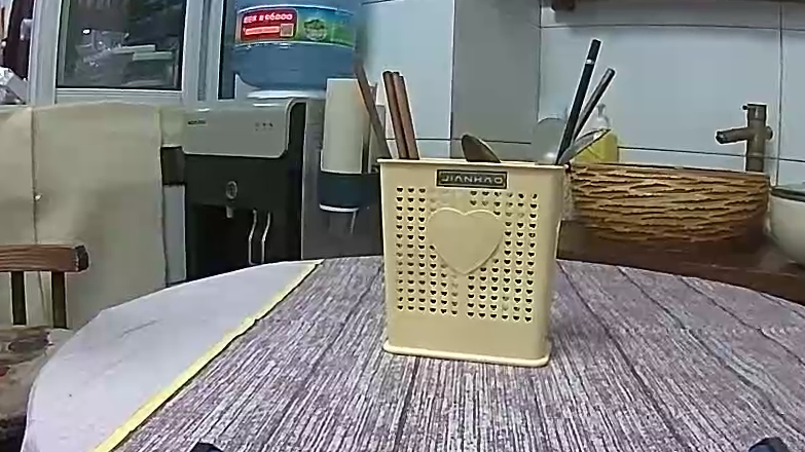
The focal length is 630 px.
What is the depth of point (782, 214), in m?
0.940
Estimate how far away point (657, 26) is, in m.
1.377
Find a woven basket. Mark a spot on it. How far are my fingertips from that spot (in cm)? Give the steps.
Where the fingertips would meet: at (492, 440), depth ~ 12.9 cm
Woven basket: at (636, 202), depth ~ 103.6 cm
Ahead = object depth - fingertip depth = 103.6 - 12.9 = 90.7 cm
Right of the fingertips ~ 24.9 cm
Down from the fingertips ~ -14.2 cm
Distance = sqrt(ahead**2 + right**2 + down**2) = sqrt(90.7**2 + 24.9**2 + (-14.2)**2) = 95.1 cm
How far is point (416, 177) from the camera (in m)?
0.474
